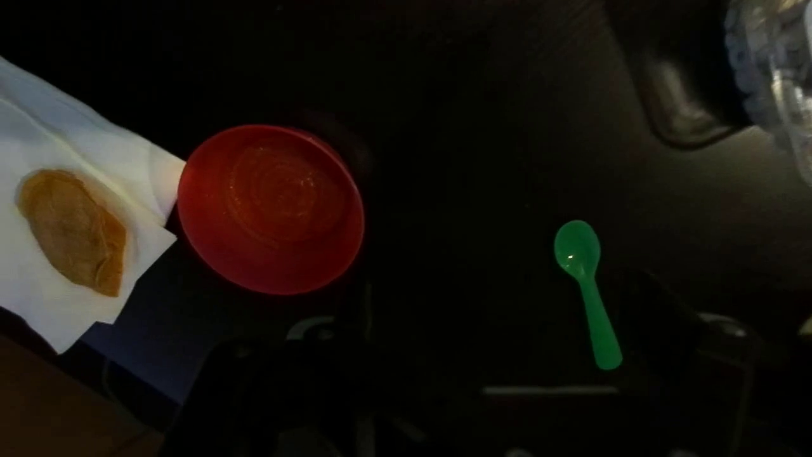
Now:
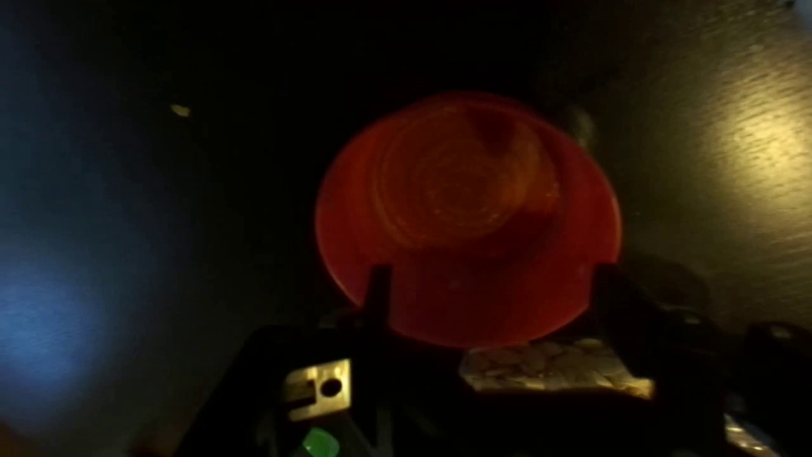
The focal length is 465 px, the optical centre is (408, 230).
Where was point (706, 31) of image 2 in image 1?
out of view
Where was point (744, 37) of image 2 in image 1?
out of view
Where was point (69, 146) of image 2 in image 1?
out of view
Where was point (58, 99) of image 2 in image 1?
out of view
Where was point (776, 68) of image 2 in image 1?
out of view
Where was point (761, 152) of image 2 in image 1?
out of view
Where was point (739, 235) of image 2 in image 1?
out of view
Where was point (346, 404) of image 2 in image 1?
on the gripper
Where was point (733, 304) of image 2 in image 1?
out of view
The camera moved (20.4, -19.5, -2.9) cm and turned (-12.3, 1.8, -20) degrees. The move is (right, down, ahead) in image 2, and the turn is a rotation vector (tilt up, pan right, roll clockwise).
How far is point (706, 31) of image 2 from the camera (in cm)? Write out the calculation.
In image 1: out of view, so can't triangulate
Depth ≈ 16.7 cm
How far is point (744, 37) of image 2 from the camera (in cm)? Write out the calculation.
In image 1: out of view, so can't triangulate
Depth ≈ 16.6 cm
